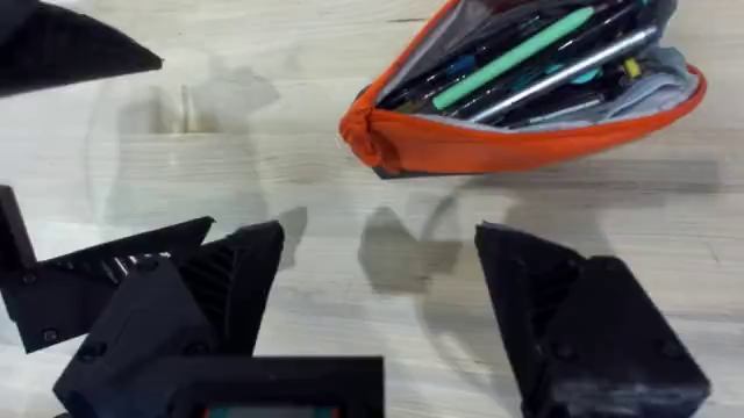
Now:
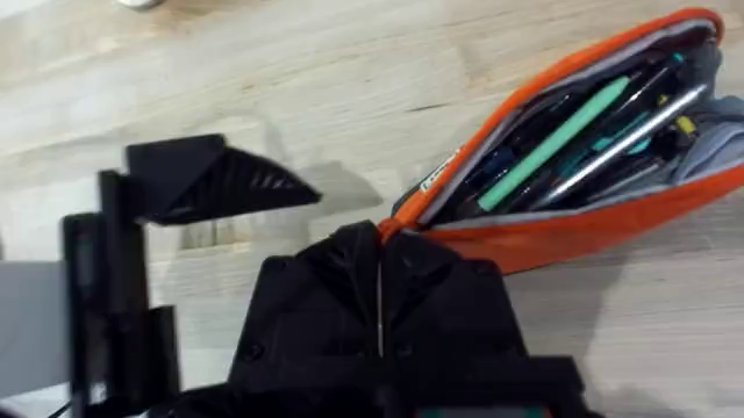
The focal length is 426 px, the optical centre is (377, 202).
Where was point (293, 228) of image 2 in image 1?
[265, 124]
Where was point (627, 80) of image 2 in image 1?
[592, 11]
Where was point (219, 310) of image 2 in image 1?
[186, 194]
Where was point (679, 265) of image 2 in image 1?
[607, 195]
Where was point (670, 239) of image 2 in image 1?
[604, 172]
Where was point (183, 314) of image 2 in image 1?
[150, 194]
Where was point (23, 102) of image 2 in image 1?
out of view
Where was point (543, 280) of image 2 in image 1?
[489, 196]
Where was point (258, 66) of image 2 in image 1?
out of view
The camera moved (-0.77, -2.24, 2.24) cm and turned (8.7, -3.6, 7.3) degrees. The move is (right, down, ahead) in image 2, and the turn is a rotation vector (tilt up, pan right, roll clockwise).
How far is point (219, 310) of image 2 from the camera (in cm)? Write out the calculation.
Same point in image 1: (186, 194)
Lens distortion: small
Without the rotation = (186, 194) rotated by (-8.7, 3.6, -7.3) degrees = (220, 281)
Shift in y = 281 - 310 = -29 px
Pixels from centre = 281 - 202 = 79 px
Depth = (focal length · move down - pixels from centre · move ahead) / shift = (426 · (-2.24) - 79 · 2.24) / (-29) = (-954.24 - 176.96) / (-29) = -1131.2 / (-29) = 39.0 cm
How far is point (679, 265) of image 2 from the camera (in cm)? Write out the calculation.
Same point in image 1: (607, 195)
Lens distortion: small
Without the rotation = (607, 195) rotated by (-8.7, 3.6, -7.3) degrees = (645, 229)
Shift in y = 229 - 265 = -36 px
Pixels from centre = 229 - 202 = 27 px
Depth = (focal length · move down - pixels from centre · move ahead) / shift = (426 · (-2.24) - 27 · 2.24) / (-36) = (-954.24 - 60.48) / (-36) = -1014.72 / (-36) = 28.2 cm
